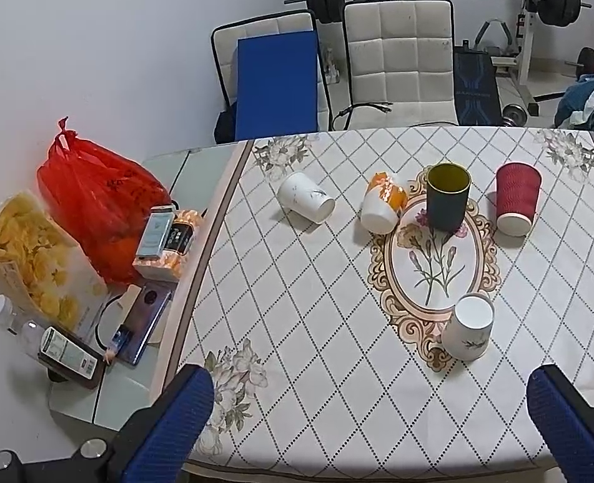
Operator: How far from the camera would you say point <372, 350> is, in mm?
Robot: Maybe 534 millimetres.
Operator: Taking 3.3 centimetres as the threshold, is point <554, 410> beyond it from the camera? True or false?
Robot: true
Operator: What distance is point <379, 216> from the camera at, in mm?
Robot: 613 millimetres or so.
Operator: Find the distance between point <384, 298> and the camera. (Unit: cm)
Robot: 58.1 centimetres from the camera.
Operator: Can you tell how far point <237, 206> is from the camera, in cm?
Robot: It's 78.9 centimetres away.
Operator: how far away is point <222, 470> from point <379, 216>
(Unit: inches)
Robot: About 19.0 inches, straight-line.
